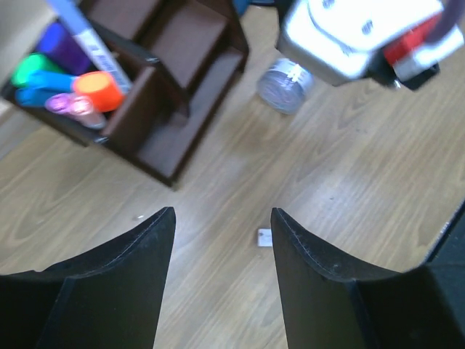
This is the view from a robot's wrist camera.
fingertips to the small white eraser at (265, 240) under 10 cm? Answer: no
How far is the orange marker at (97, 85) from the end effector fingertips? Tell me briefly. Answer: 13.5 cm from the fingertips.
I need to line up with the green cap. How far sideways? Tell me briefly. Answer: 13.4 cm left.
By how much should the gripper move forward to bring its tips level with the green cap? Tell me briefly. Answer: Something like 10.8 cm.
